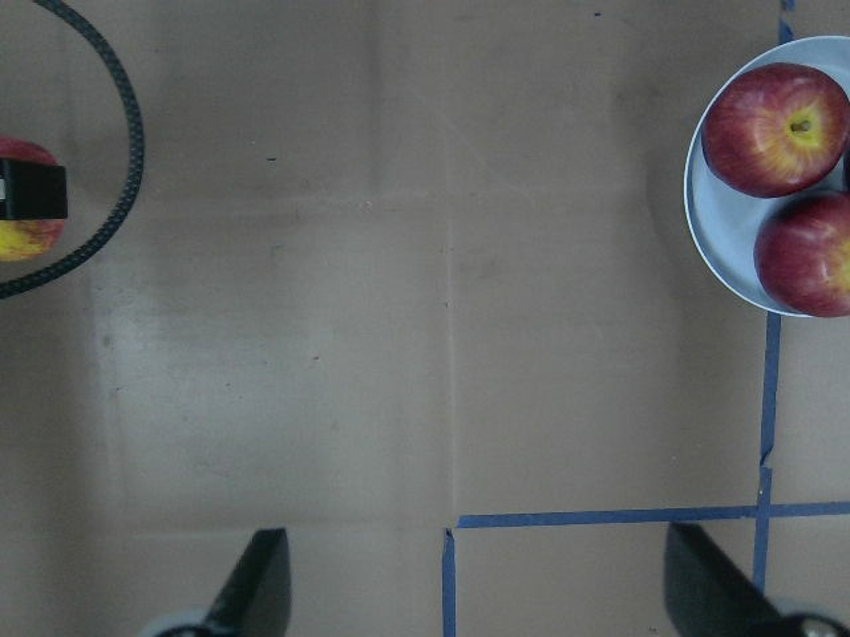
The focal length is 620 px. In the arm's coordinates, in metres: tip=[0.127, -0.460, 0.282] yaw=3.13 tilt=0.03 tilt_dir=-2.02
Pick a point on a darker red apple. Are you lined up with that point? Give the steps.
Darker red apple: pixel (777, 125)
Where the gripper would land: (443, 369)
Gap right in the image: about 0.190 m
Gap up in the image: about 0.149 m
Image right, in the arm's axes = (cos(yaw), sin(yaw)) = (cos(3.13), sin(3.13)) = (-1.000, 0.012)
Image up, in the arm's axes = (-sin(yaw), cos(yaw)) = (-0.012, -1.000)
Move = gap right * image right + gap up * image up = 0.190 * (-1.000, 0.012) + 0.149 * (-0.012, -1.000) = (-0.192, -0.147) m
Target = tip + move = (0.127, -0.460) + (-0.192, -0.147) = (-0.065, -0.607) m
Distance to move = sqrt((-0.192)^2 + (-0.147)^2) = 0.242 m
Lined up (within 0.02 m)? 0.242 >= 0.02, so no
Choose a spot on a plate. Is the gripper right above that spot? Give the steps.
Plate: pixel (724, 218)
Where the gripper would land: (443, 369)
Gap right in the image: about 0.193 m
Gap up in the image: about 0.102 m
Image right, in the arm's axes = (cos(yaw), sin(yaw)) = (cos(3.13), sin(3.13)) = (-1.000, 0.012)
Image up, in the arm's axes = (-sin(yaw), cos(yaw)) = (-0.012, -1.000)
Move = gap right * image right + gap up * image up = 0.193 * (-1.000, 0.012) + 0.102 * (-0.012, -1.000) = (-0.194, -0.100) m
Target = tip + move = (0.127, -0.460) + (-0.194, -0.100) = (-0.067, -0.560) m
Distance to move = sqrt((-0.194)^2 + (-0.100)^2) = 0.218 m
Lined up (within 0.02 m)? 0.218 >= 0.02, so no
